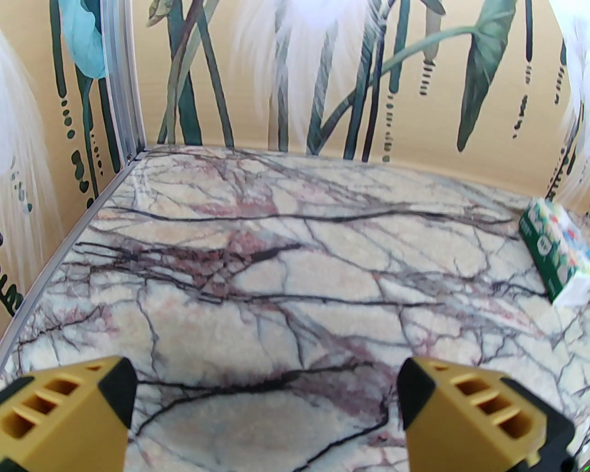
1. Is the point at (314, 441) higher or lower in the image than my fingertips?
Lower.
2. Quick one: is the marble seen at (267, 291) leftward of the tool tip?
No.
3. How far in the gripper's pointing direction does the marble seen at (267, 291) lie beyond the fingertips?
5 in.
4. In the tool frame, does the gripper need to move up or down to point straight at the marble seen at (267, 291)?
Down.
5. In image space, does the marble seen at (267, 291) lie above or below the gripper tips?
Above.
